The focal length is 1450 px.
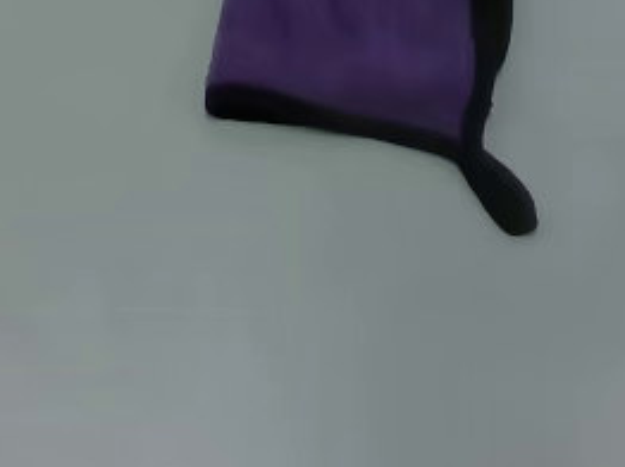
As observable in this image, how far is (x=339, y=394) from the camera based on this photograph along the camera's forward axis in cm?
50.8

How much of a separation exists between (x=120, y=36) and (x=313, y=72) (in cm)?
8.3

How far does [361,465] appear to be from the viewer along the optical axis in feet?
1.622

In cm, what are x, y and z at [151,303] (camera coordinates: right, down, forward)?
(-5.8, 2.5, 52.4)

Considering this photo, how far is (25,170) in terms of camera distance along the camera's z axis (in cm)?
55.1

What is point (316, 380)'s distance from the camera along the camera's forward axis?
1.675ft

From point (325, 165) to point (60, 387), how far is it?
0.133 meters

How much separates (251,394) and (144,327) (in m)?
0.046

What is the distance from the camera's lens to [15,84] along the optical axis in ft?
1.878

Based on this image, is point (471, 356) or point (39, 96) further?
point (39, 96)

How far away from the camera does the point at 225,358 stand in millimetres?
513

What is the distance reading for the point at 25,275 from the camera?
20.75 inches

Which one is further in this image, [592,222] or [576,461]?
[592,222]

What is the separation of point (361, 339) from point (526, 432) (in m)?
0.065

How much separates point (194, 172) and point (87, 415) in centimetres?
10.7

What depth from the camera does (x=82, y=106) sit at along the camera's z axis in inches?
22.36

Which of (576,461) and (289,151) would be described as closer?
(576,461)

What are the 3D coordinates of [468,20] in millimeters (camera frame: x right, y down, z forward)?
(63, -86, 583)

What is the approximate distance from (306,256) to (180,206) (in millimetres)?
52

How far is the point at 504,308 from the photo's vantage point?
529 mm

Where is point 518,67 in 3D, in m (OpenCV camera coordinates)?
(0.083, -0.067, 0.589)
